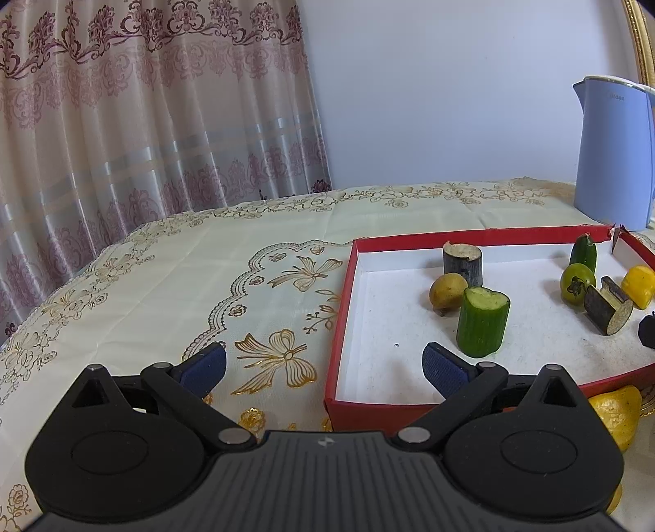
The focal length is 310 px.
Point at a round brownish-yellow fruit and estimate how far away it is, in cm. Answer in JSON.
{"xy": [446, 290], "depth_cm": 21.2}
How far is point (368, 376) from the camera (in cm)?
18.6
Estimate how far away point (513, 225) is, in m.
0.345
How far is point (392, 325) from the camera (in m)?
0.224
